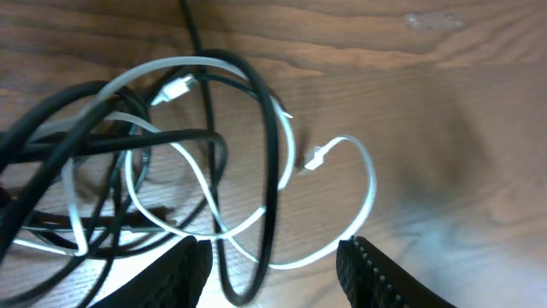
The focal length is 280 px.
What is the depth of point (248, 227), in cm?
21.6
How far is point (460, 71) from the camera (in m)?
0.300
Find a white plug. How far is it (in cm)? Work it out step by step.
Location: (179, 86)
Endpoints: (153, 99), (195, 78)
Span in the image = sqrt((195 - 153)^2 + (99 - 78)^2) = 47 px
Real span ≈ 2.9 cm
Depth = focal length * real span / span in the image = 280 * 2.9 / 47 = 17.3 cm
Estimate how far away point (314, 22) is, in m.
0.219
